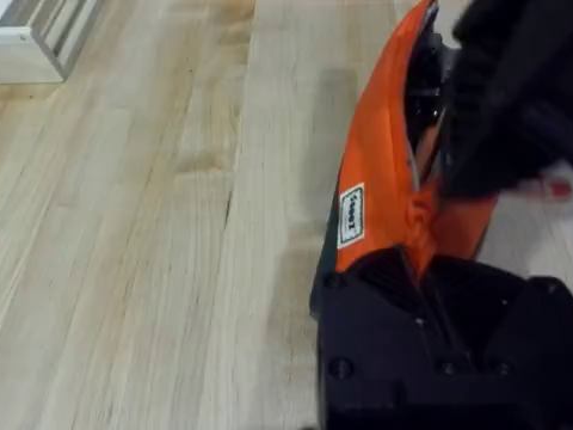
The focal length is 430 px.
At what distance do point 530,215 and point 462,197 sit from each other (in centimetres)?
16.6

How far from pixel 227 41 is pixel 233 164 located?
147mm

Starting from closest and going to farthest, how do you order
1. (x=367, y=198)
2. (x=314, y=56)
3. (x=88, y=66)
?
(x=367, y=198) < (x=314, y=56) < (x=88, y=66)

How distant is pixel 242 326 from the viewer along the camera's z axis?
0.270m

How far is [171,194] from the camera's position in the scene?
329 mm

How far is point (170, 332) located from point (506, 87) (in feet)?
0.765

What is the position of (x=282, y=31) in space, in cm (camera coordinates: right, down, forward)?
(-0.3, -17.3, 41.3)

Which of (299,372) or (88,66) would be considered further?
(88,66)

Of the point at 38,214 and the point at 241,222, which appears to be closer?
the point at 241,222

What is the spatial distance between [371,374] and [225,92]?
0.318 metres

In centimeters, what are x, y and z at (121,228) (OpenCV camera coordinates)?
(-11.8, 1.0, 31.9)

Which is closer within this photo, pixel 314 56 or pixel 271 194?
pixel 271 194

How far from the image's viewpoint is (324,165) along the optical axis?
326mm

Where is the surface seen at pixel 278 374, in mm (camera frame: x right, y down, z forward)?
(-4, 93, 253)

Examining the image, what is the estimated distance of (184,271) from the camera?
0.295 metres

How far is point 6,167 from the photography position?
0.363m

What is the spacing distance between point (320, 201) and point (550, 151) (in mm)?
200

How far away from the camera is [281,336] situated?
10.40 inches

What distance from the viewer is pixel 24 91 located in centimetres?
41.0

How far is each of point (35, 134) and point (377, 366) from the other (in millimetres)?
374

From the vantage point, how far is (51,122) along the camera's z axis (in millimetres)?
384

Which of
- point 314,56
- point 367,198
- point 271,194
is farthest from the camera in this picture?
point 314,56

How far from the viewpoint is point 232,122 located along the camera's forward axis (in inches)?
14.16
